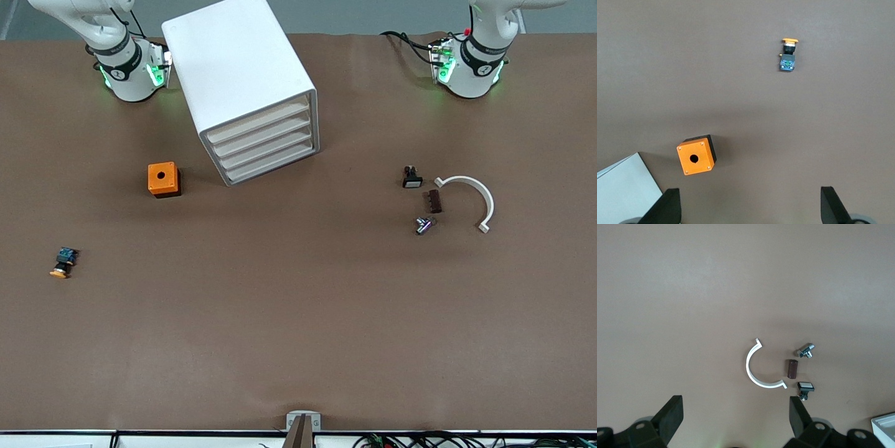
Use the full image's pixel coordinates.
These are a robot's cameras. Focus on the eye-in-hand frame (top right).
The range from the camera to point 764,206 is sixty-nine centimetres.
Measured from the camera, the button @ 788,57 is fifty-seven centimetres away.
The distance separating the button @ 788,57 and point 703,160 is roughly thirty-three centimetres.
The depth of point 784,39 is fifty-eight centimetres.
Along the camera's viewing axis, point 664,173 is seventy centimetres out.
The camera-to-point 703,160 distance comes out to sixty-one centimetres.
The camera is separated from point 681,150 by sixty-one centimetres.
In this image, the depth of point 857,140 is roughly sixty-two centimetres.
